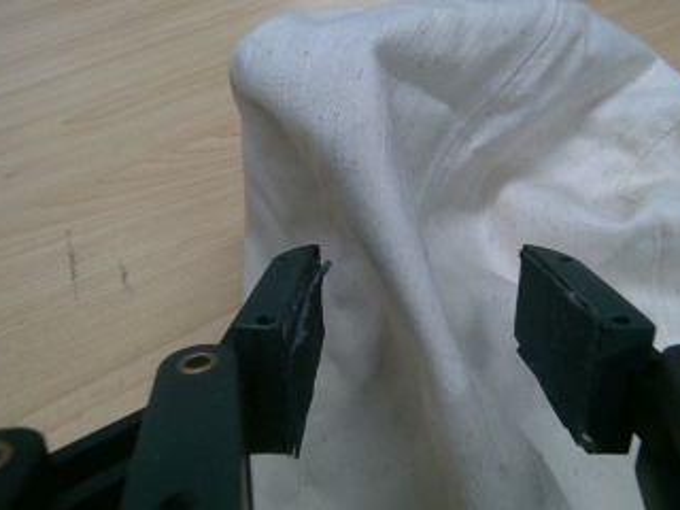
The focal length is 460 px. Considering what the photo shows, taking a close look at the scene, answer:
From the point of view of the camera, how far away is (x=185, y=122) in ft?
0.863

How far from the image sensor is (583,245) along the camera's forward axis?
140mm

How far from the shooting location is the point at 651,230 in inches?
5.30

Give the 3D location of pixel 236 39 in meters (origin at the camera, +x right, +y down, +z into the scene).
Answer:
(-0.066, -0.139, 0.301)

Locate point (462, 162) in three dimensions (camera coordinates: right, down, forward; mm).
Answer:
(36, -27, 132)

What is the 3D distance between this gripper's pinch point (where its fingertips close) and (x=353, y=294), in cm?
2.5

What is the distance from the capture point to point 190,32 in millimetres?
310

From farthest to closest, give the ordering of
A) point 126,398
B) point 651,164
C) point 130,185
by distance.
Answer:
point 130,185
point 126,398
point 651,164

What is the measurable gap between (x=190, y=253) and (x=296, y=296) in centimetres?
14.3

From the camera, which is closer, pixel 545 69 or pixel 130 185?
pixel 545 69

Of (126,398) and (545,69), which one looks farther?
(126,398)

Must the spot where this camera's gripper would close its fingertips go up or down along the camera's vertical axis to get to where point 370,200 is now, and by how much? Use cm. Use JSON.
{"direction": "up", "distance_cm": 1.8}

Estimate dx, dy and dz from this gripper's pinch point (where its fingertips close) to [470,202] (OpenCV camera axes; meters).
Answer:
(0.024, -0.024, 0.030)

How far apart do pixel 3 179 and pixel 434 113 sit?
0.793 ft

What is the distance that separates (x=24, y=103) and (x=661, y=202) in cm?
33.3

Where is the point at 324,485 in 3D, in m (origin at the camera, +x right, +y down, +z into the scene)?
(-0.004, 0.066, 0.132)

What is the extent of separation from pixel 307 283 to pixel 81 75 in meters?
0.280

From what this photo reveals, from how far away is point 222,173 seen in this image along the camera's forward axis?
0.240 meters

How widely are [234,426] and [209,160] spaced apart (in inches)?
8.19

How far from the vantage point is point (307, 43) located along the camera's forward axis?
110 millimetres

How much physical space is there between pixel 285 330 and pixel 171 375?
0.018 metres

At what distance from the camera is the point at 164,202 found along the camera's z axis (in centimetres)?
23.3

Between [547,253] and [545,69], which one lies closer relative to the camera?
[547,253]

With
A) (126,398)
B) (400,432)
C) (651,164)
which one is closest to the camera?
(400,432)

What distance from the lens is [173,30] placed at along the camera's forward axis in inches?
12.29

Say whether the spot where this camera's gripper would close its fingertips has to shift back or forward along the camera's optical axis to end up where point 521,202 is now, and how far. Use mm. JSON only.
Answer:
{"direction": "forward", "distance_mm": 35}

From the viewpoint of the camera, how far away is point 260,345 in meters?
0.074
